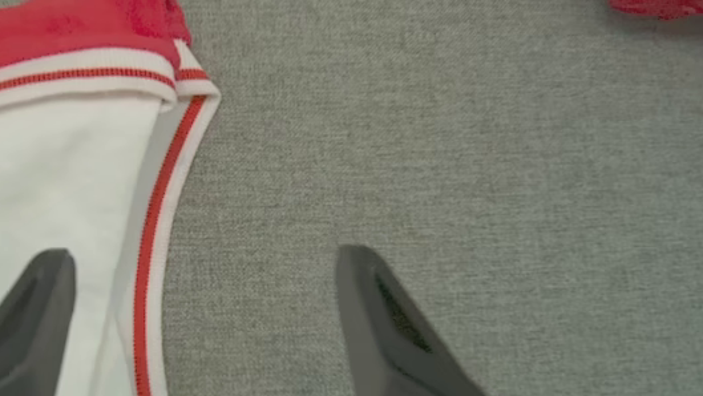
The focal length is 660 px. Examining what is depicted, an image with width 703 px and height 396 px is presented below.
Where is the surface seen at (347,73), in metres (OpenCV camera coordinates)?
(-0.002, -0.038, 0.207)

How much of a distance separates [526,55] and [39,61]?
0.495 ft

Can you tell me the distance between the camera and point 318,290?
0.186m

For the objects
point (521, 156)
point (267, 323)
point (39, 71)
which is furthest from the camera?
point (521, 156)

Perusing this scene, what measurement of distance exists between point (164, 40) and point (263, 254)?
65 mm

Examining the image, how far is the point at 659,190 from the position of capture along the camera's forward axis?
8.89 inches

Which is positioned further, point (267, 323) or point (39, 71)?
point (267, 323)

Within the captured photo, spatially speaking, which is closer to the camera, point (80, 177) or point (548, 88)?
point (80, 177)

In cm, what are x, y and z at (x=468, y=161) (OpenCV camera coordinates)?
(3.3, -1.1, 21.0)

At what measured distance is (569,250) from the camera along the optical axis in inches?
8.31

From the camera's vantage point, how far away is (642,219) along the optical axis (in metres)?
0.221

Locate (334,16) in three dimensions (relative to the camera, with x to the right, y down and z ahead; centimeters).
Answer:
(-0.6, -5.7, 21.2)

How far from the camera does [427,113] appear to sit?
211 mm

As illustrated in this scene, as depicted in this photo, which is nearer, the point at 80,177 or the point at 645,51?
the point at 80,177

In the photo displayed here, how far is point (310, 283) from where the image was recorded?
186mm

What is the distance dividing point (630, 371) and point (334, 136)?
0.106m

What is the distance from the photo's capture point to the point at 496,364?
196 millimetres

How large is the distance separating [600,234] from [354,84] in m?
0.084

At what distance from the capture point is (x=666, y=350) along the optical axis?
212mm

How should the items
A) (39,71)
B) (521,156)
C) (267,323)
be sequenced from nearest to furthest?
1. (39,71)
2. (267,323)
3. (521,156)

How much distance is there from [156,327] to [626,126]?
0.157 m

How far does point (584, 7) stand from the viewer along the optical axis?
240 mm
